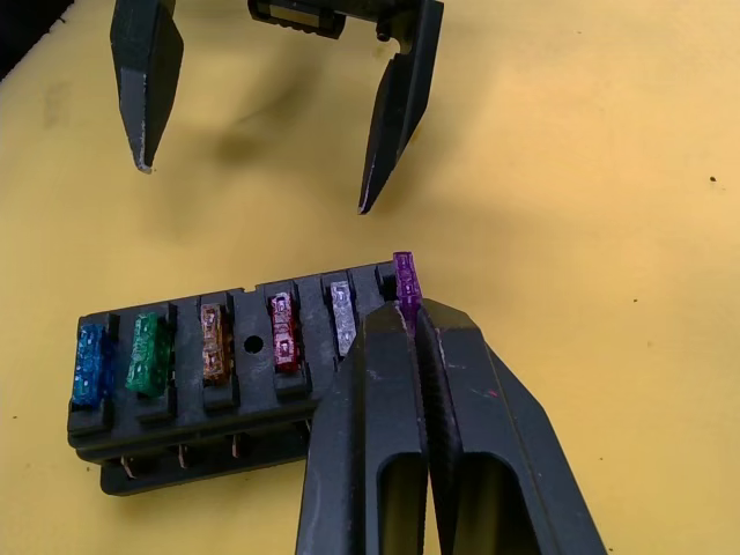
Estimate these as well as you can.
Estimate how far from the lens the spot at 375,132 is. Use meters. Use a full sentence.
Seen from the camera, the spot at 375,132 lies at a depth of 0.155 meters.
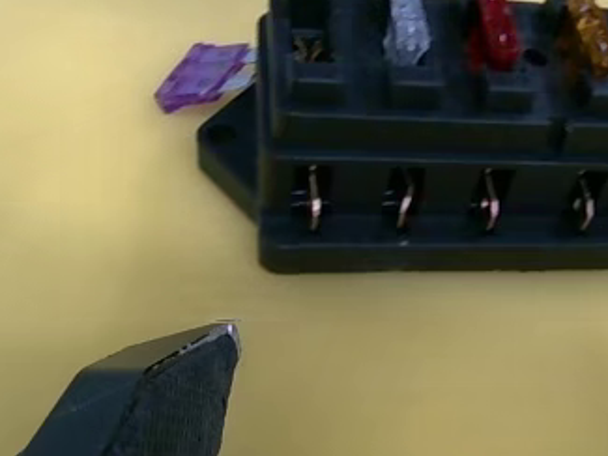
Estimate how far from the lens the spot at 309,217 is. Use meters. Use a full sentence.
Seen from the camera, the spot at 309,217 lies at a depth of 0.126 meters.
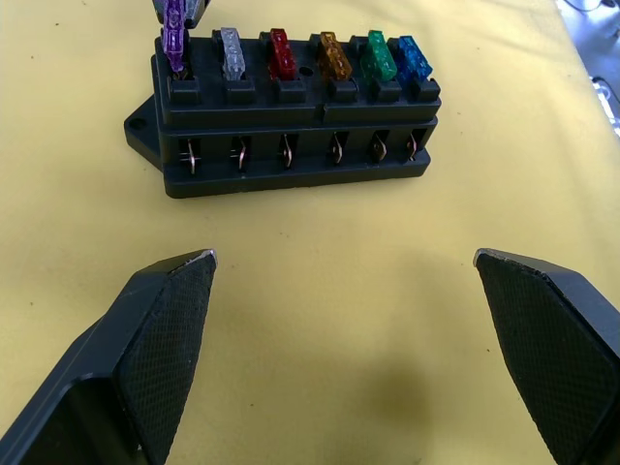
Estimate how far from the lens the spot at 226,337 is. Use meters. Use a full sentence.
Seen from the camera, the spot at 226,337 lies at a depth of 0.102 meters.
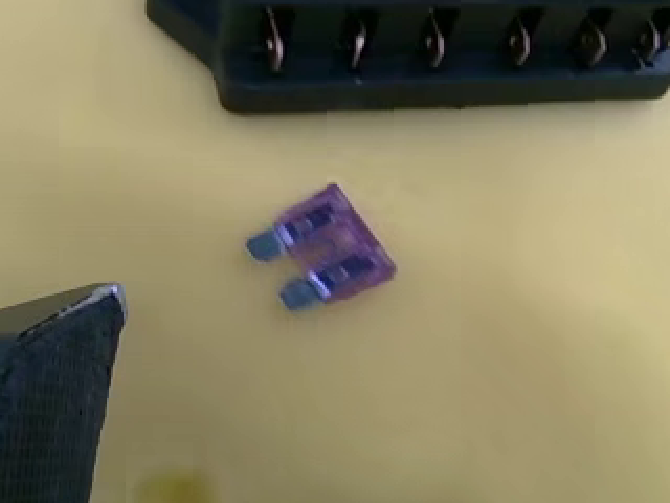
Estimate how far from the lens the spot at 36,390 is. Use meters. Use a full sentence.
Seen from the camera, the spot at 36,390 lies at a depth of 0.075 meters.
